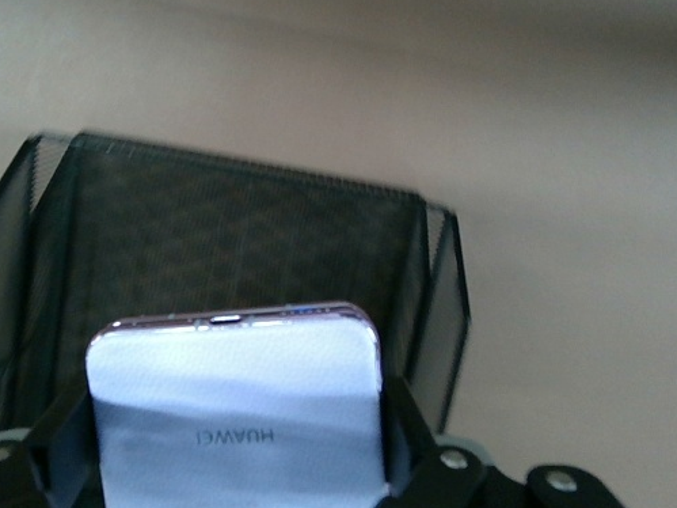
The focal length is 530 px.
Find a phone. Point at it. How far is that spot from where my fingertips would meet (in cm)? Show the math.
Where the fingertips would meet: at (246, 393), depth ≈ 16.4 cm
Phone: at (238, 417), depth ≈ 13.5 cm
Ahead = object depth − fingertip depth = 13.5 − 16.4 = -2.9 cm
Right of the fingertips ≈ 0.0 cm
Down from the fingertips ≈ -0.4 cm
Straight-line distance = √(ahead² + right² + down²) = √((-2.9)² + 0.0² + (-0.4)²) = 2.9 cm
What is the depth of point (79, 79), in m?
0.351
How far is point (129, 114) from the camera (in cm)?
35.6
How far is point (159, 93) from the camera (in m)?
0.355
